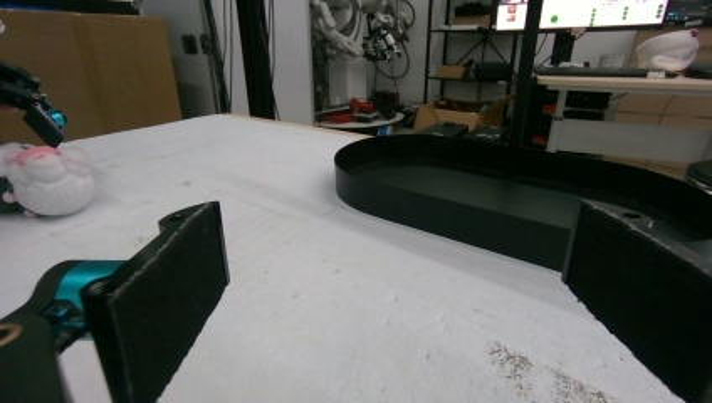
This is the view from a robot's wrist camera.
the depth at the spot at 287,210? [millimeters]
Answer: 310 mm
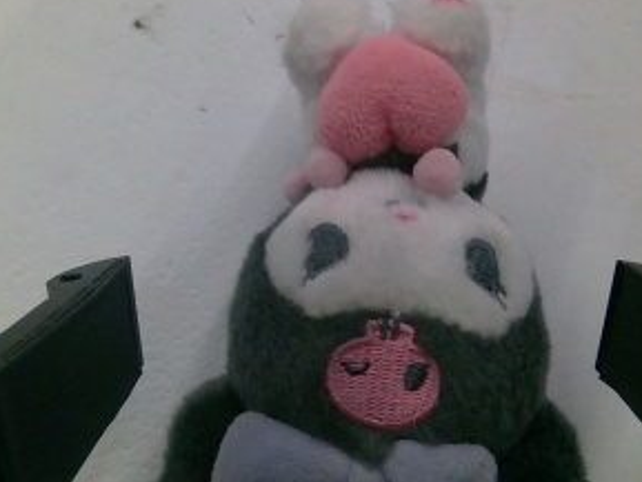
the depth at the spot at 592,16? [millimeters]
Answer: 163 mm
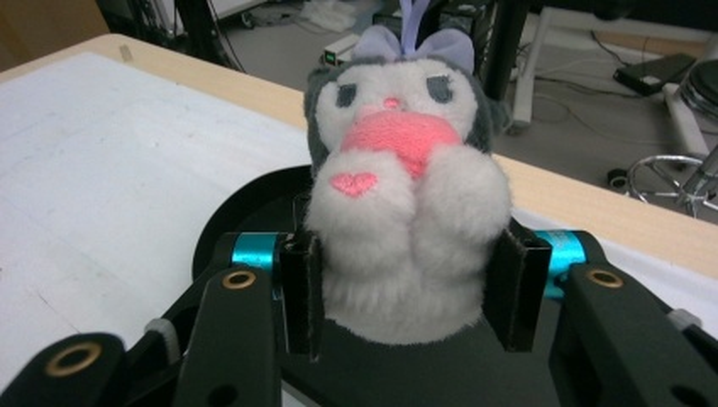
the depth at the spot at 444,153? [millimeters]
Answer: 81 mm
